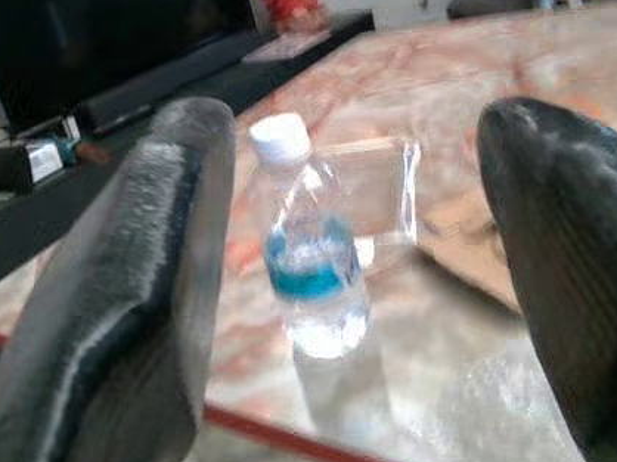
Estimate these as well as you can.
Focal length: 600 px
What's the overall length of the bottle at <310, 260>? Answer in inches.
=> 5.3 inches.
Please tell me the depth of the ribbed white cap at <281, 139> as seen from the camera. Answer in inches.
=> 11.3 inches.
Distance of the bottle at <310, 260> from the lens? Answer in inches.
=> 11.8 inches.
